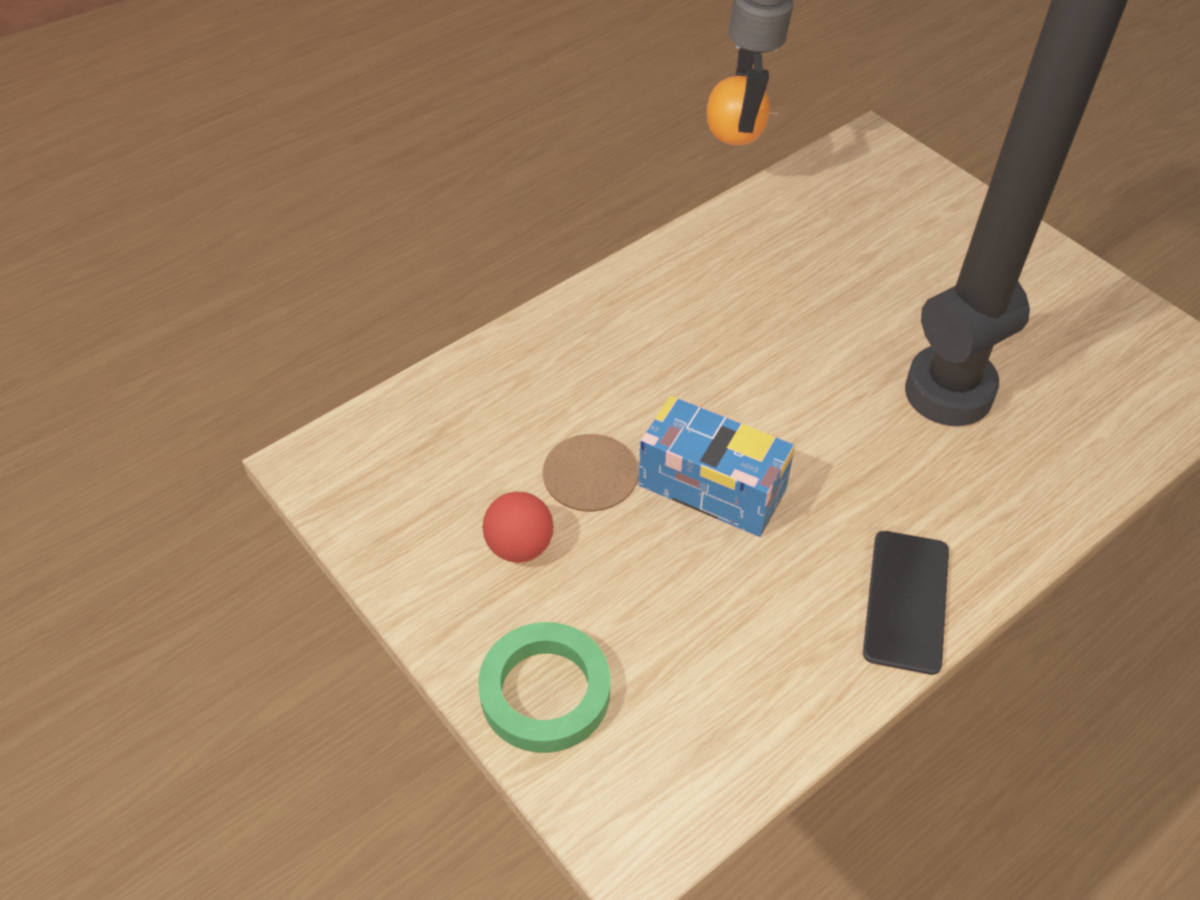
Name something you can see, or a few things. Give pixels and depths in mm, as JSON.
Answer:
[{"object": "phone", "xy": [907, 603], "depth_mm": 1119}]

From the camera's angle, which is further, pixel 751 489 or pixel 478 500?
pixel 478 500

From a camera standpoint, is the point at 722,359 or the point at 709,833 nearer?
the point at 709,833

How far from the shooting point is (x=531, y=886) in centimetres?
185.8

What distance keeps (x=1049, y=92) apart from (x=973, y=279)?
0.688ft

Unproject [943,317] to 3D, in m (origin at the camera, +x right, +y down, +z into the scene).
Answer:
(0.330, -0.127, 1.175)

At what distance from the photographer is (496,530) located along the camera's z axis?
1.114 meters

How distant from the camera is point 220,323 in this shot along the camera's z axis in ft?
8.534

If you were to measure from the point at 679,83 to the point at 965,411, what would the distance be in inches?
82.69

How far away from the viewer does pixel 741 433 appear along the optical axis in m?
1.161

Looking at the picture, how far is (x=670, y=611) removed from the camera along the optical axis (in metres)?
1.124

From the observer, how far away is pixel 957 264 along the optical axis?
1410 mm

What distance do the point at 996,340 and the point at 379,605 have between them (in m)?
0.638

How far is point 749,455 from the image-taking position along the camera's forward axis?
1145mm

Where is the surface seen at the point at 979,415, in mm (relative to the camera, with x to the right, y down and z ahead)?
(388, -35, 1250)

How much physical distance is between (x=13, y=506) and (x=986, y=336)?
1876 mm

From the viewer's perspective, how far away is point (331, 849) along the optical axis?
189.5 cm

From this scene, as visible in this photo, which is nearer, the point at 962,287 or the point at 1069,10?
the point at 1069,10
